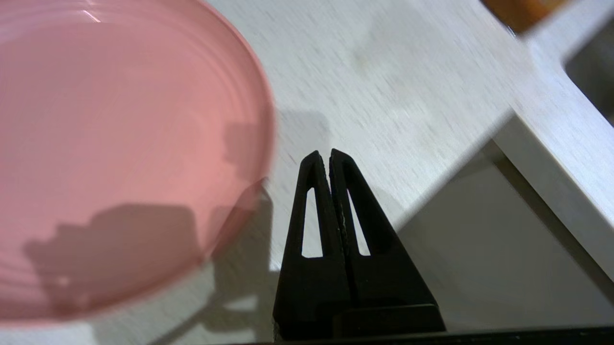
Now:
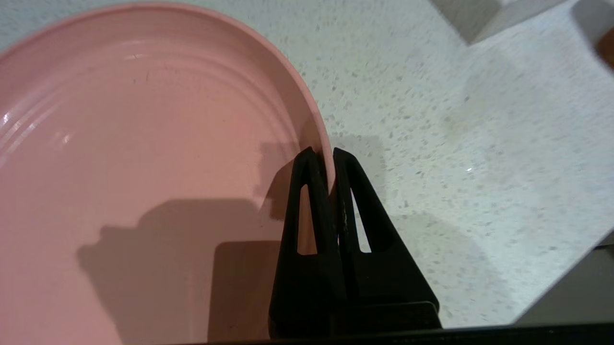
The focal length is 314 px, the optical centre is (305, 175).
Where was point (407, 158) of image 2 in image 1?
[322, 88]
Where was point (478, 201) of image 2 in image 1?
[383, 119]
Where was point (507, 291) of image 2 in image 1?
[407, 188]
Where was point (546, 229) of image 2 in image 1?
[436, 138]
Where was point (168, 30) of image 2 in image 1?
out of view
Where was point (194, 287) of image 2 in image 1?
[139, 206]
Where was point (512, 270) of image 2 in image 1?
[410, 171]
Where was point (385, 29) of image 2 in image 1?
out of view
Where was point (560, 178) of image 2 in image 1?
[447, 97]
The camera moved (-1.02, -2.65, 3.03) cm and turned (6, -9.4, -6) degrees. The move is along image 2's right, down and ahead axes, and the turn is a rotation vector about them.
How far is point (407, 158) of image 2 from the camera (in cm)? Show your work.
Same point in image 1: (322, 88)
Lens distortion: small
Without the rotation = (322, 88) rotated by (-6, 9.4, 6) degrees = (381, 126)
Parallax in y = 126 - 158 = -32 px
Pixels from centre = 126 - 175 = -49 px
Depth = (focal length * move down - pixels from centre * move ahead) / parallax = (314 * (-2.65) - (-49) * 3.03) / (-32) = (-832.1 - (-148.47)) / (-32) = -683.63 / (-32) = 21.4 cm
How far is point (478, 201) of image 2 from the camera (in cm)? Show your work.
Same point in image 1: (383, 119)
Lens distortion: small
Without the rotation = (383, 119) rotated by (-6, 9.4, 6) degrees = (443, 162)
Parallax in y = 162 - 201 = -39 px
Pixels from centre = 162 - 175 = -13 px
Depth = (focal length * move down - pixels from centre * move ahead) / parallax = (314 * (-2.65) - (-13) * 3.03) / (-39) = (-832.1 - (-39.39)) / (-39) = -792.71 / (-39) = 20.3 cm
